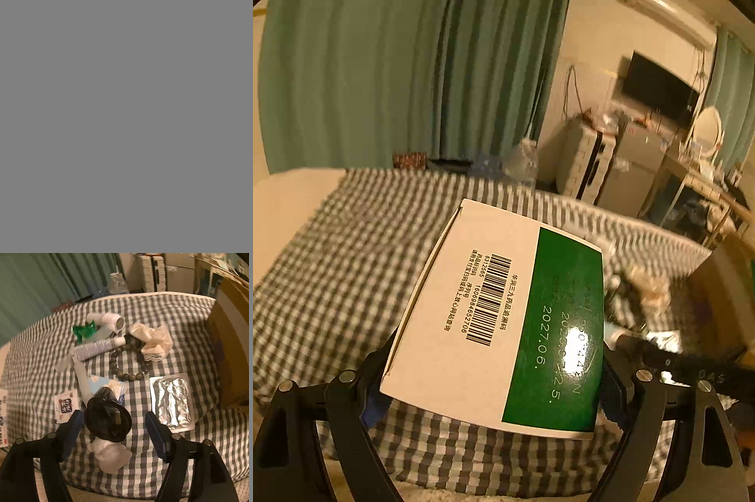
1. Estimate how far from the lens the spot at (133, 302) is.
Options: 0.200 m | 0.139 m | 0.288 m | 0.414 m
0.288 m
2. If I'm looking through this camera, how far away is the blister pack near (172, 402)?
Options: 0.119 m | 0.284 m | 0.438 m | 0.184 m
0.184 m
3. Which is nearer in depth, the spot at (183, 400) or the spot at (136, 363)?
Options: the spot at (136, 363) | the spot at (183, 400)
the spot at (183, 400)
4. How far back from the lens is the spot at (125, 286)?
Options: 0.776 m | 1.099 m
1.099 m
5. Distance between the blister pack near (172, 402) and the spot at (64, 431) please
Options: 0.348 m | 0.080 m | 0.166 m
0.166 m
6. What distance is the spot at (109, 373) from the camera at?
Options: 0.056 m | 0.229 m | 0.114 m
0.229 m
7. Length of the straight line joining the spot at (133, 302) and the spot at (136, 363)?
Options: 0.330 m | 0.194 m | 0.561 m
0.194 m
